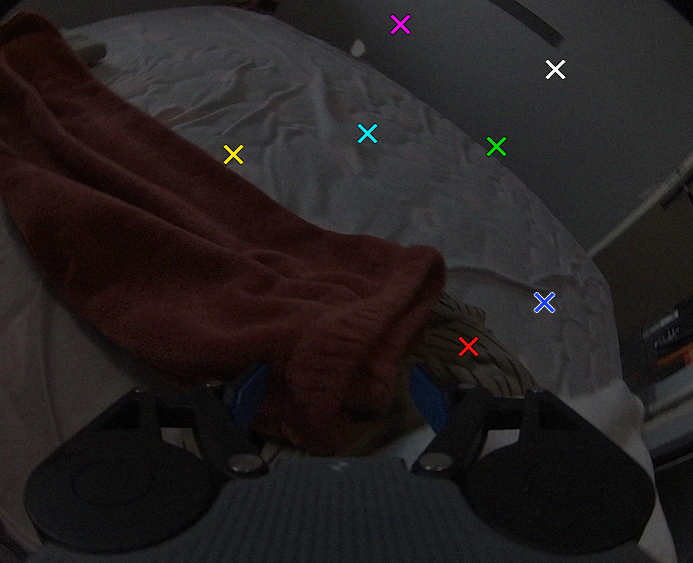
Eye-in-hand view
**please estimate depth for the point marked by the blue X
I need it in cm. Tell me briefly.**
Maybe 50.6 centimetres.

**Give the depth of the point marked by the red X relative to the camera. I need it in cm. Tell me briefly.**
Maybe 22.7 centimetres.

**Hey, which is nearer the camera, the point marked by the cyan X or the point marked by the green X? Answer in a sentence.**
The point marked by the cyan X is closer.

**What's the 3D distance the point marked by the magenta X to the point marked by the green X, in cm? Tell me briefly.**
roughly 81.2 centimetres

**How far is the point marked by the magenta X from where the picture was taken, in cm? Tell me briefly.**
123.2 centimetres.

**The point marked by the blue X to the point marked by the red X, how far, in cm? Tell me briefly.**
About 39.1 centimetres.

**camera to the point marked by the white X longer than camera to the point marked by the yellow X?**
yep

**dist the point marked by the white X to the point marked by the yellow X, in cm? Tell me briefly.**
Close to 154.8 centimetres.

